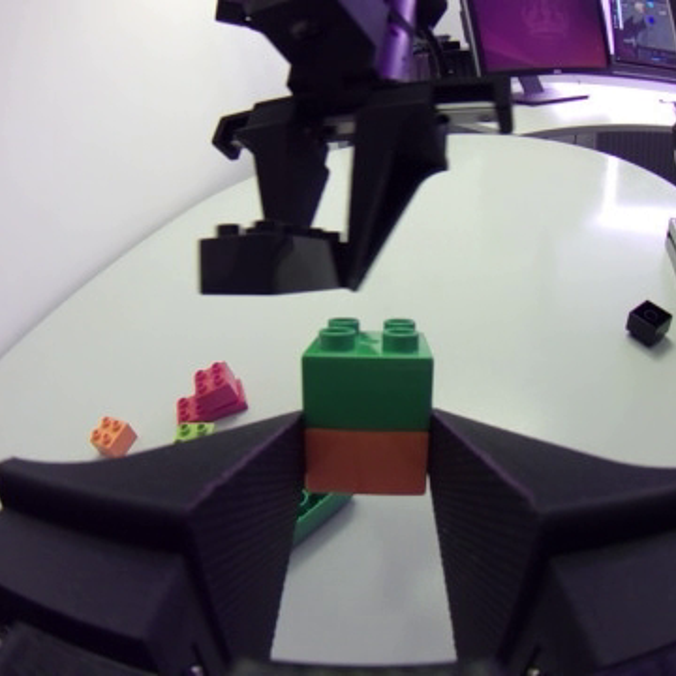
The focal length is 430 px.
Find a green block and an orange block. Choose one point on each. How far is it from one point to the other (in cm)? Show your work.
Green block: pixel (368, 368), depth ≈ 10.0 cm
Orange block: pixel (367, 460), depth ≈ 10.3 cm
Gap in the image plane ≈ 2.4 cm
Depth gap = 10.3 - 10.0 = 0.3 cm
Total distance = √(gap in the image plane² + depth gap²) = √(2.4² + 0.3²) = 2.4 cm
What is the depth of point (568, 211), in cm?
53.8
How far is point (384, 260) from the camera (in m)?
0.510
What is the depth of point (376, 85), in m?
0.181
